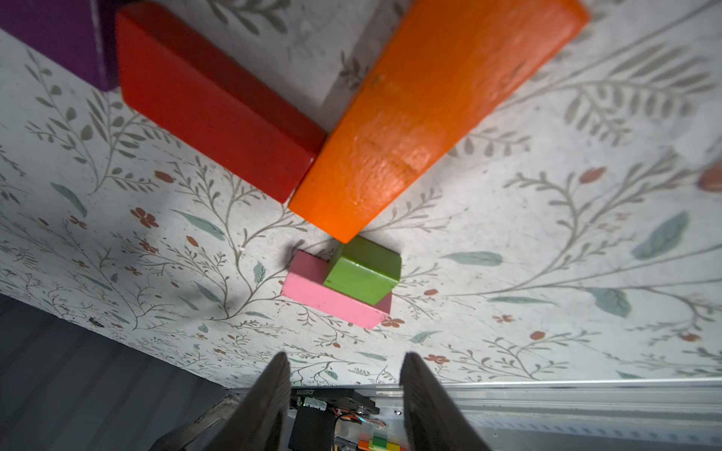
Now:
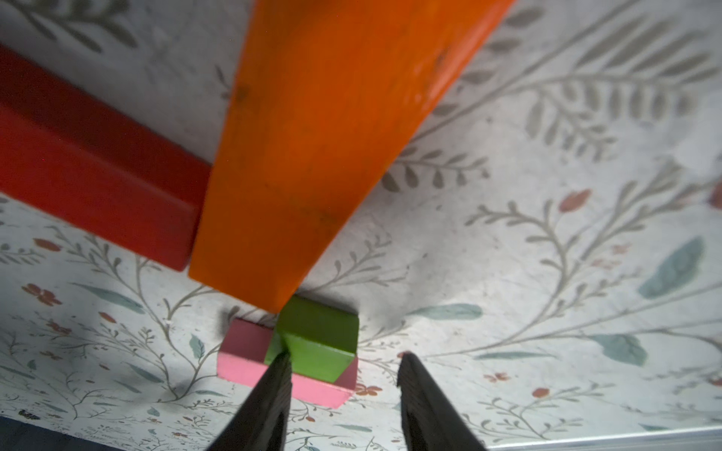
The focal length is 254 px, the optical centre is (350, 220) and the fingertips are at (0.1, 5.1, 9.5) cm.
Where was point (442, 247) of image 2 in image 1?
[481, 204]
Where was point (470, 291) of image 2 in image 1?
[496, 242]
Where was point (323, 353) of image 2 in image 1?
[374, 279]
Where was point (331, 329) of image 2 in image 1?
[381, 262]
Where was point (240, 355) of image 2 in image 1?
[305, 276]
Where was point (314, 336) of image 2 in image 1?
[369, 265]
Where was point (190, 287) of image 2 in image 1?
[269, 221]
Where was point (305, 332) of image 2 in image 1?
[362, 261]
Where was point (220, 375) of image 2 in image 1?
[282, 292]
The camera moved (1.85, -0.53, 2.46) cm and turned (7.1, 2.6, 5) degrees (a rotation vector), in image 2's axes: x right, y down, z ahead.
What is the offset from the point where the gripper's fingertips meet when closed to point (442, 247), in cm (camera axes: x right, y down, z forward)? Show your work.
In image 1: (481, 204)
Lens distortion: small
With the camera's turn undone = (481, 204) rotated by (-7.1, -2.6, -5) degrees = (466, 225)
Shift in x = 466 - 442 = 24 px
Pixels from centre = 466 - 350 = 116 px
Depth = (focal length * move right - pixels from centre * move ahead) / shift = (254 * 1.85 - 116 * 2.46) / 24 = (469.9 - 285.36) / 24 = 184.54 / 24 = 7.7 cm
Right of the camera = (x - centre x) * depth / focal length = (442 - 350) * 7.7 / 254 = 2.8 cm
Down from the camera = (y - centre y) * depth / focal length = (247 - 220) * 7.7 / 254 = 0.8 cm
From the fingertips = (right, down, depth) - fingertips = (2.8, 0.8, 7.7) - (0.1, 5.1, 9.5) = (2.7, -4.3, -1.8) cm
Between the fingers? no
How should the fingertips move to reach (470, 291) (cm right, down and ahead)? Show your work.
In image 1: (496, 242)
Lens distortion: small, but non-square pixels can throw off triangulation
Depth by eye: about 8.6 cm
Right of the camera: about 4.1 cm
Down from the camera: about 2.2 cm
From the fingertips = (right, down, depth) - fingertips = (4.1, 2.2, 8.6) - (0.1, 5.1, 9.5) = (4.0, -2.9, -0.9) cm
Between the fingers? no
